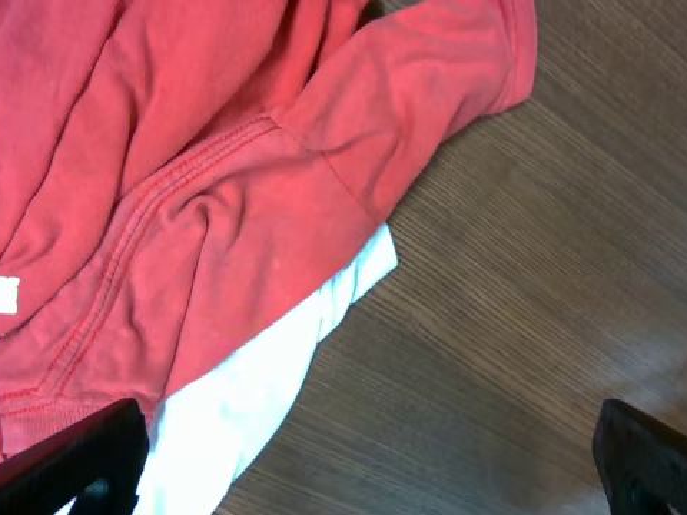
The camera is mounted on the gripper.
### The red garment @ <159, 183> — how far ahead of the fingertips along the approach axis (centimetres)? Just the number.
10.0

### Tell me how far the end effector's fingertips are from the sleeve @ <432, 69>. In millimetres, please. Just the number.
154

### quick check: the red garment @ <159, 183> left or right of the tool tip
left

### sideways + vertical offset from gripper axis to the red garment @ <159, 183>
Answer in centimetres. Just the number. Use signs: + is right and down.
[-8.1, -2.0]

